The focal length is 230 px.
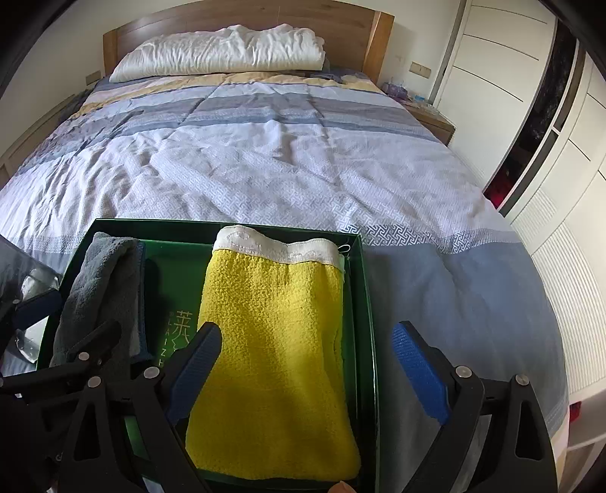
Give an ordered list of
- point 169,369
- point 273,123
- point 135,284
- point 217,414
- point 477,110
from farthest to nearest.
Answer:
point 477,110 → point 273,123 → point 135,284 → point 217,414 → point 169,369

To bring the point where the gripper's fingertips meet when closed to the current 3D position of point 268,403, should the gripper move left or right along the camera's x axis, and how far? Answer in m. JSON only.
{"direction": "left", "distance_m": 0.023}

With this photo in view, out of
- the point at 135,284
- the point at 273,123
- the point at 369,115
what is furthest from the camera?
the point at 369,115

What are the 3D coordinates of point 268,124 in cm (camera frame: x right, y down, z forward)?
(-6.1, -22.8, 34.9)

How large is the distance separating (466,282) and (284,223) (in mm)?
196

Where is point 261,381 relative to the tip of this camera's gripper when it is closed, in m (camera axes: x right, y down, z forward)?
(-0.027, 0.040, 0.000)

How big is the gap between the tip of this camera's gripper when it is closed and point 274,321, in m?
0.034

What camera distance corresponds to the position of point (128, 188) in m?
0.218

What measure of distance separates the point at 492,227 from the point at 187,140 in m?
0.485

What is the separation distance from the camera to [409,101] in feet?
3.338

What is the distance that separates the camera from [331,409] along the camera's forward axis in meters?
0.121

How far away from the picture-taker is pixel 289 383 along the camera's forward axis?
0.430ft

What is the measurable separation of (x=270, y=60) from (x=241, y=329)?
34.86 inches

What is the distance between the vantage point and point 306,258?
0.183 m

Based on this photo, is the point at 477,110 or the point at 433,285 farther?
the point at 477,110

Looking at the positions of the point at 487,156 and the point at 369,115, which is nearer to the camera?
the point at 369,115

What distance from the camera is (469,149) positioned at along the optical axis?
3.186 ft

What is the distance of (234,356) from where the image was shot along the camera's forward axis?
135 millimetres

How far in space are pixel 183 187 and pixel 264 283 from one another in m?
0.154

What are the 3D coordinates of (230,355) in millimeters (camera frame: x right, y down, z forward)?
(-47, 62, 135)

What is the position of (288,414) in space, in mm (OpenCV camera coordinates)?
(-9, 94, 118)

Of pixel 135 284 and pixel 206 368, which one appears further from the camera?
pixel 135 284

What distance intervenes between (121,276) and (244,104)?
17.90 inches

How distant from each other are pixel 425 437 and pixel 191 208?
0.935 ft

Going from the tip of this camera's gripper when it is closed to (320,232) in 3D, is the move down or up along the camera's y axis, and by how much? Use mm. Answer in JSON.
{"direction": "up", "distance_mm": 59}

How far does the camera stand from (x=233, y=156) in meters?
0.272

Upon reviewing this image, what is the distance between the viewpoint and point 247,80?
0.608 metres
